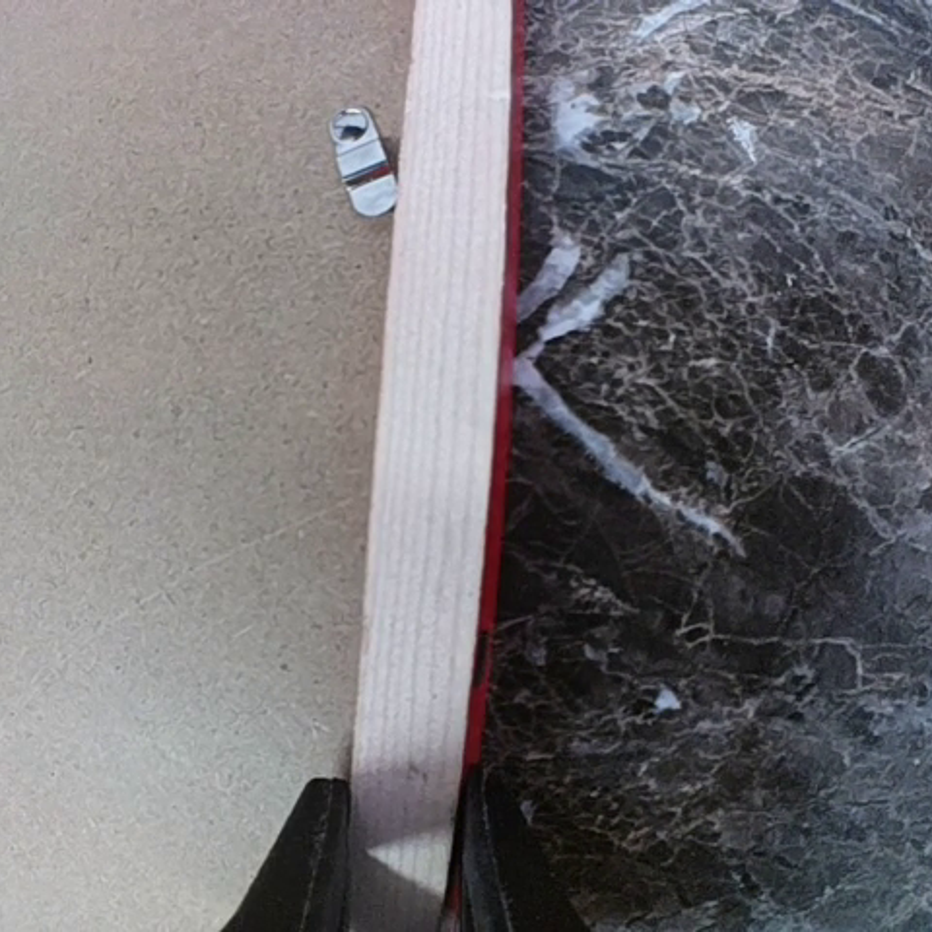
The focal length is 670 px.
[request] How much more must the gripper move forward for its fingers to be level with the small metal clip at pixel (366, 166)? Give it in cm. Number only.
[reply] 5.0
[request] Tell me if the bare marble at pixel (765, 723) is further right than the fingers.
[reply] Yep
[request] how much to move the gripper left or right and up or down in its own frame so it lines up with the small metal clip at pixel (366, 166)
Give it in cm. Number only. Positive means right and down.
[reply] (-0.6, -8.8)
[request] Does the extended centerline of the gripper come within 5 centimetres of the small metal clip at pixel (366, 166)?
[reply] Nope
